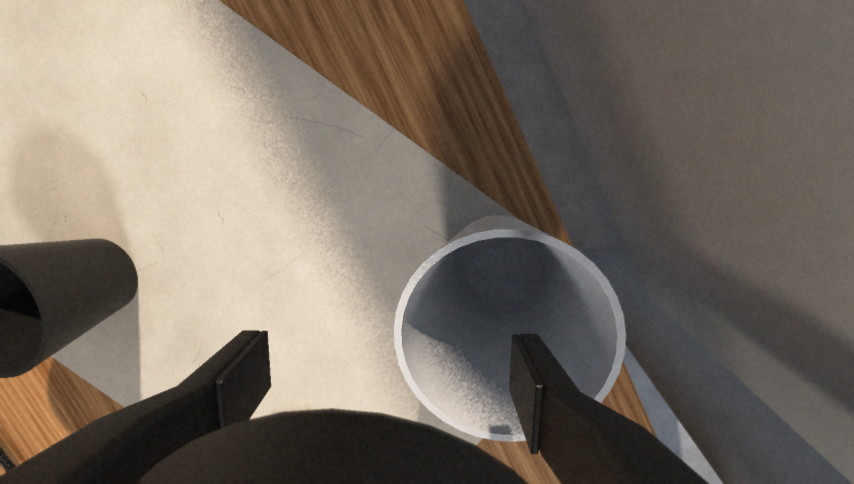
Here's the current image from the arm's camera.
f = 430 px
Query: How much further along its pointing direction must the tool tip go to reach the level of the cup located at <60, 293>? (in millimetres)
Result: 116
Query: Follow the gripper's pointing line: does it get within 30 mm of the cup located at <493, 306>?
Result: no
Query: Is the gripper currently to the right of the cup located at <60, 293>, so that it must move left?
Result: yes
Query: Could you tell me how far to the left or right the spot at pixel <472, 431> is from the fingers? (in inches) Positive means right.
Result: +1.1
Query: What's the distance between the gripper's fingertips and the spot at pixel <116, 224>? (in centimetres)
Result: 27.3
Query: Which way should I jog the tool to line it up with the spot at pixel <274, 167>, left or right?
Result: left
